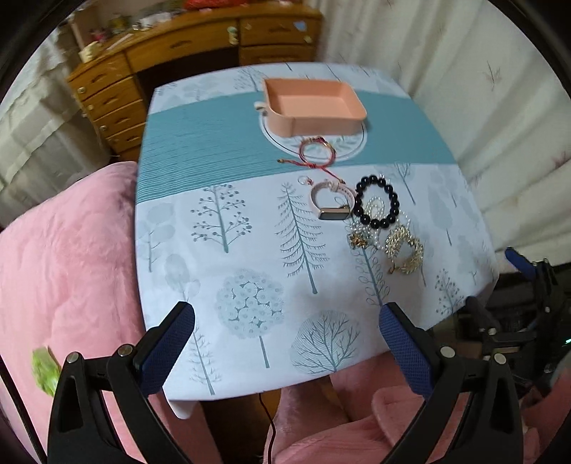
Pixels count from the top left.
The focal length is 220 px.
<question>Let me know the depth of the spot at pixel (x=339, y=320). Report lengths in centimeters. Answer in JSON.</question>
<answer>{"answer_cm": 26.7}</answer>
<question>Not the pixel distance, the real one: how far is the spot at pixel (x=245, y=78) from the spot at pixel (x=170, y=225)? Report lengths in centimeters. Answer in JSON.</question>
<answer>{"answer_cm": 38.0}</answer>
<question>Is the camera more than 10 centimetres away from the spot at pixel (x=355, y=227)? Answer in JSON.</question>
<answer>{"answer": true}</answer>
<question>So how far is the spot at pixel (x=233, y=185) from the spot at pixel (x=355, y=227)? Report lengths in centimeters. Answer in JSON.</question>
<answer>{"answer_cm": 18.8}</answer>
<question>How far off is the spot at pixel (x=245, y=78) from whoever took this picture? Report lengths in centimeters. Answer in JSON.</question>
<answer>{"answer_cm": 39.9}</answer>
